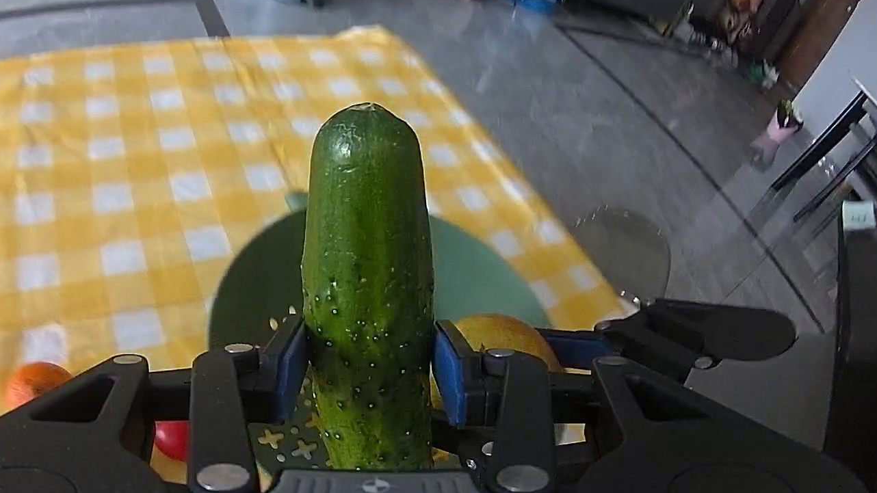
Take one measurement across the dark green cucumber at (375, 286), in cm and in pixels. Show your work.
Real size ≈ 3.4 cm
Endpoints: (303, 289), (433, 285)
Size in pixels = √((433 − 303)² + (289 − 285)²) = 130 px
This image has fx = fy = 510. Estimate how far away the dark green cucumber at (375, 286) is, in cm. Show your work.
Distance from the camera = focal length × real size / size in pixels = 510 × 3.4 / 130 = 13.3 cm
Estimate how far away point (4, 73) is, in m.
0.386
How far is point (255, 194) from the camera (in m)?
0.391
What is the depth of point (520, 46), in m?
1.897
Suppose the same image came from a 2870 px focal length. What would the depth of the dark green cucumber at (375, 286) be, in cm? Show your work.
Distance from the camera = focal length × real size / size in pixels = 2870 × 3.4 / 130 = 75.1 cm
